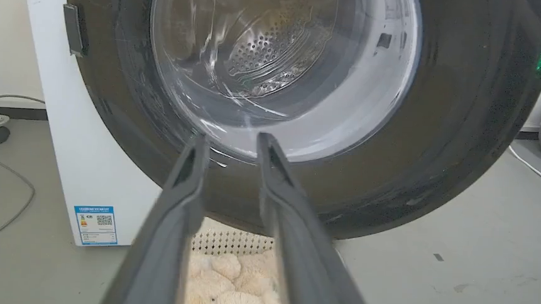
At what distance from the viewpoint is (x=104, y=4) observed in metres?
0.333

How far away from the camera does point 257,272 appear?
0.540m

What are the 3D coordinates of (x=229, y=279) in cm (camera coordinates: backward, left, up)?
(-51.0, 6.7, -20.7)

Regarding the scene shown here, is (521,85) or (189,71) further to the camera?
(189,71)

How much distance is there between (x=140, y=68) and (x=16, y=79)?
79.2 cm

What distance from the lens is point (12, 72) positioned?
0.857 meters

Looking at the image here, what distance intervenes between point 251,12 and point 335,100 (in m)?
0.201

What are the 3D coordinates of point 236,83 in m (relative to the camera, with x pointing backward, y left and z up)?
(-0.506, 0.057, 0.113)

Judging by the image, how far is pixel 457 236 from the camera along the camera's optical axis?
2.901 feet

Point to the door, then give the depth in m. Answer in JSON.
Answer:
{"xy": [279, 31], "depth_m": 0.473}

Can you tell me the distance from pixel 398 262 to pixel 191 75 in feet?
2.119

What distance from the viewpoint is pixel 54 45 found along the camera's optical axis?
367 mm

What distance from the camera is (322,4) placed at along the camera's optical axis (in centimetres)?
45.7

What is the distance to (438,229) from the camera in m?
0.890

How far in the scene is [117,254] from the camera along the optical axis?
637 millimetres

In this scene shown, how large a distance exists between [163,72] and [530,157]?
150.8 centimetres

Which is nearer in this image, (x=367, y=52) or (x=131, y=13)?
(x=131, y=13)

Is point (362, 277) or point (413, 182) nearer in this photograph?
point (413, 182)
